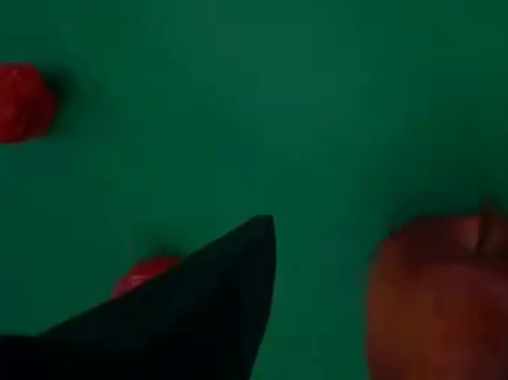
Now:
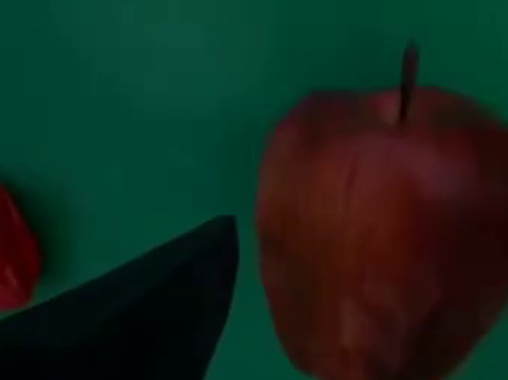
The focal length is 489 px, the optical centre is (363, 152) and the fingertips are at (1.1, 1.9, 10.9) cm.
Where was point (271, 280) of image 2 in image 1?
[375, 372]
